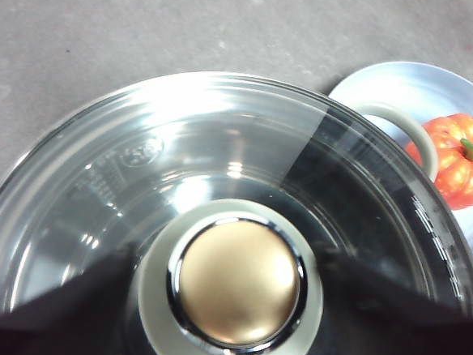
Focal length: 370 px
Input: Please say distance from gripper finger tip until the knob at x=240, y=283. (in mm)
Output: 23
